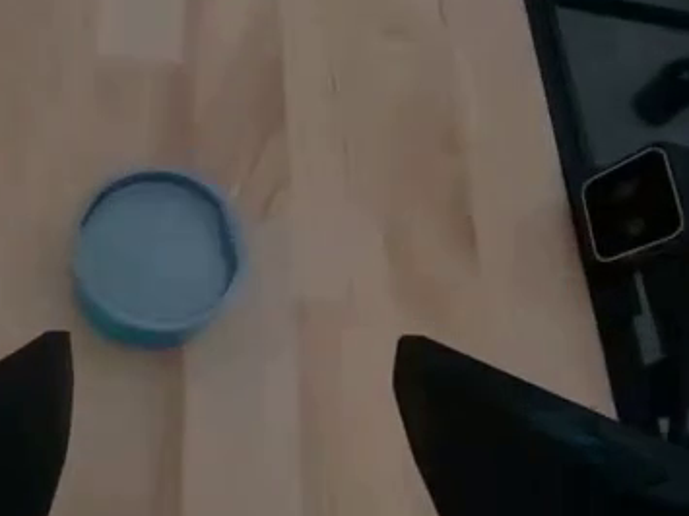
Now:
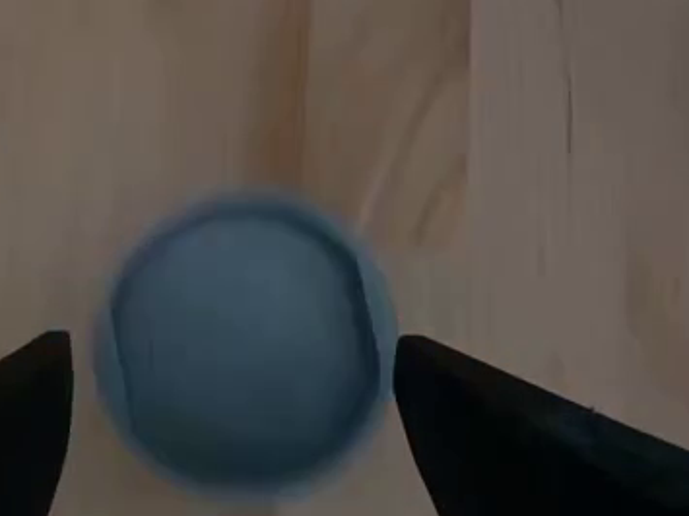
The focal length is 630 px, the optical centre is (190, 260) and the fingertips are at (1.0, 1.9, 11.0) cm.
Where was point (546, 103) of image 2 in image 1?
[332, 148]
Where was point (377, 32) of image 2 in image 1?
[232, 103]
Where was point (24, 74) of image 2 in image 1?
[20, 117]
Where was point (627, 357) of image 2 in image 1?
[385, 281]
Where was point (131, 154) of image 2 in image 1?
[86, 162]
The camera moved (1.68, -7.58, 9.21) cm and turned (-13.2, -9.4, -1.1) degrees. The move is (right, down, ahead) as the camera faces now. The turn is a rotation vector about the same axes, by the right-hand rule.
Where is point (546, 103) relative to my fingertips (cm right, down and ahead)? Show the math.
In image 1: (332, 148)
Lens distortion: small
Corrected for the turn = (332, 148) rotated by (13.2, 9.4, 1.1) degrees = (466, -18)
Parallax in y = -18 - 103 = -121 px
Pixels from centre = -18 - 260 = -278 px
Depth = (focal length · move down - pixels from centre · move ahead) / parallax = (630 · (-7.58) - (-278) · 9.21) / (-121) = (-4775.4 - (-2560.38)) / (-121) = -2215.02 / (-121) = 18.3 cm
Right of the camera ≈ 10.5 cm
Down from the camera ≈ -4.6 cm
From the fingertips = (right, down, depth) - fingertips = (10.5, -4.6, 18.3) - (1.0, 1.9, 11.0) = (9.5, -6.5, 7.3) cm
Between the fingers? no
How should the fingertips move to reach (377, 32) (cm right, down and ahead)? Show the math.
In image 1: (232, 103)
Lens distortion: small
Corrected for the turn = (232, 103) rotated by (13.2, 9.4, 1.1) degrees = (352, -69)
Parallax in y = -69 - 32 = -101 px
Pixels from centre = -69 - 260 = -329 px
Depth = (focal length · move down - pixels from centre · move ahead) / parallax = (630 · (-7.58) - (-329) · 9.21) / (-101) = (-4775.4 - (-3030.09)) / (-101) = -1745.31 / (-101) = 17.3 cm
Right of the camera = (x - centre x) · depth / focal length = (377 - 190) · 17.3 / 630 = 5.1 cm
Down from the camera = (y - centre y) · depth / focal length = (32 - 260) · 17.3 / 630 = -6.3 cm
From the fingertips = (right, down, depth) - fingertips = (5.1, -6.3, 17.3) - (1.0, 1.9, 11.0) = (4.1, -8.2, 6.3) cm
Between the fingers? no
